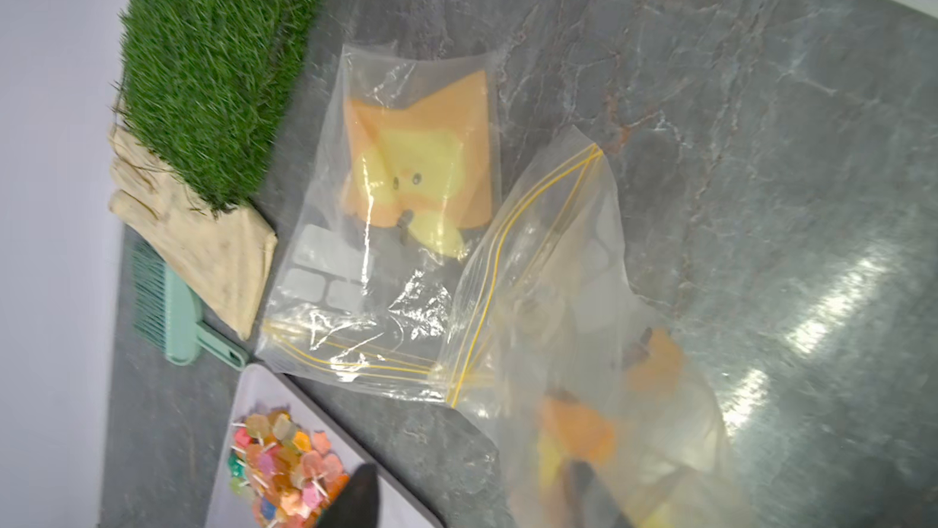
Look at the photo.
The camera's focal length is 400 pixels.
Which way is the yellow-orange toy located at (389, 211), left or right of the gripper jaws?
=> Left
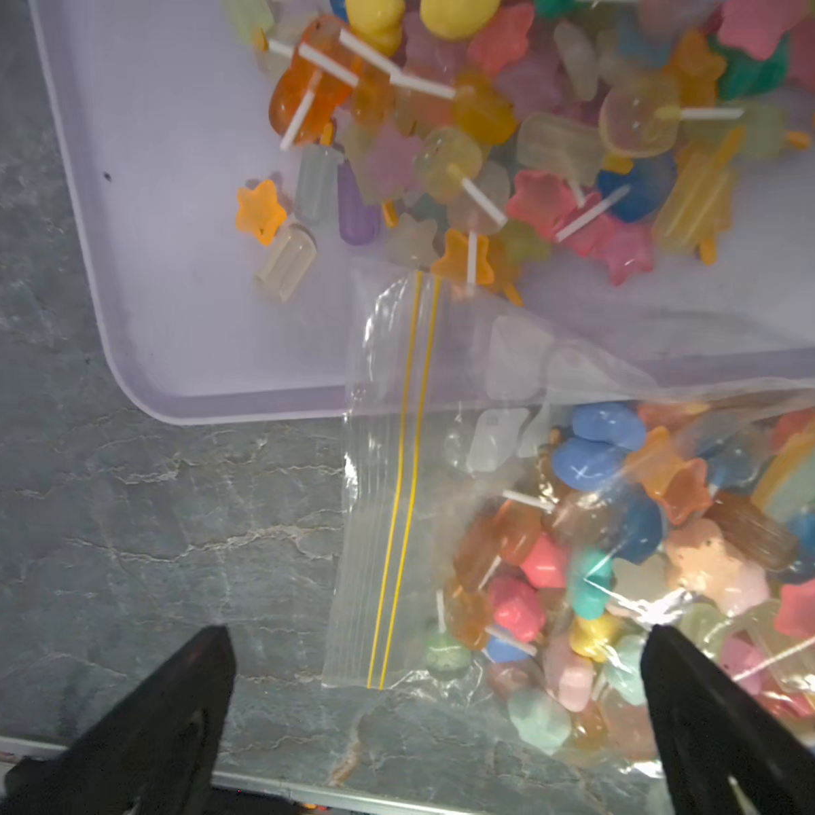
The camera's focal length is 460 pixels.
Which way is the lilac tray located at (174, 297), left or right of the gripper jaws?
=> Left
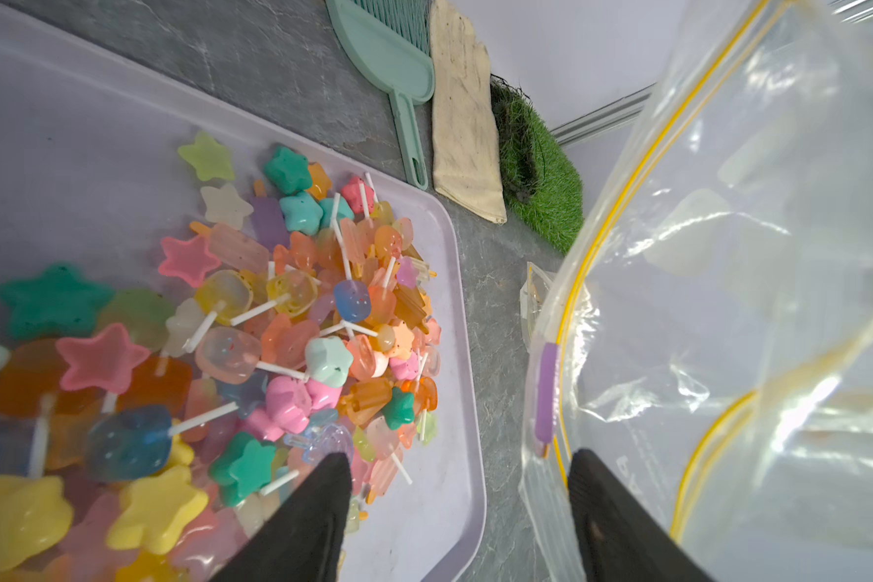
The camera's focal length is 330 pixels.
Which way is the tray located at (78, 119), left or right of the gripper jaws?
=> Left
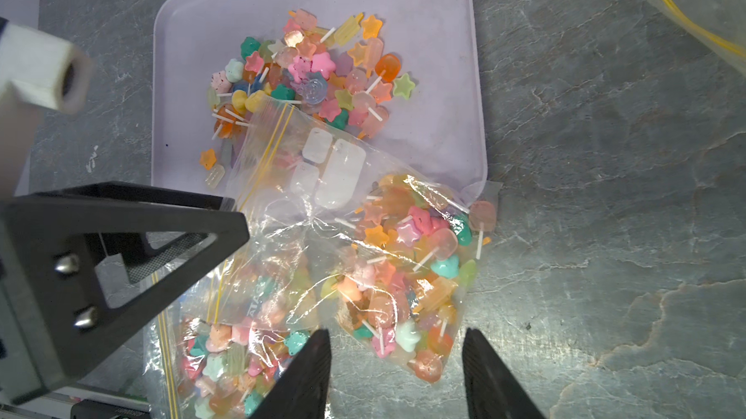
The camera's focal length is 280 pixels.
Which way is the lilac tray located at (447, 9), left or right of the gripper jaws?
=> Right
